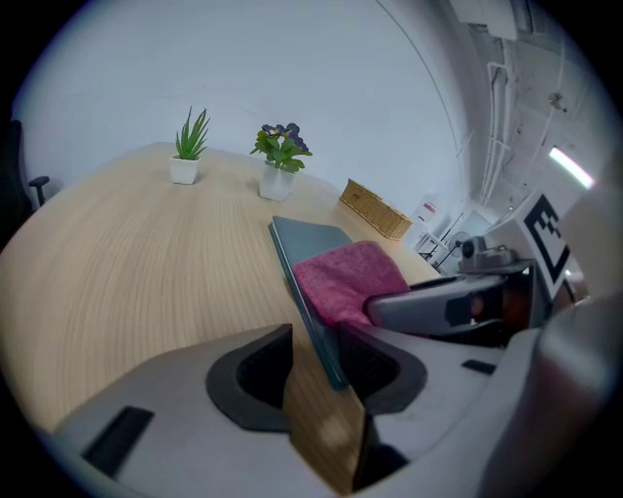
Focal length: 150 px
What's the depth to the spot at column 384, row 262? 114 mm.
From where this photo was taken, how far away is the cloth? 117 mm.
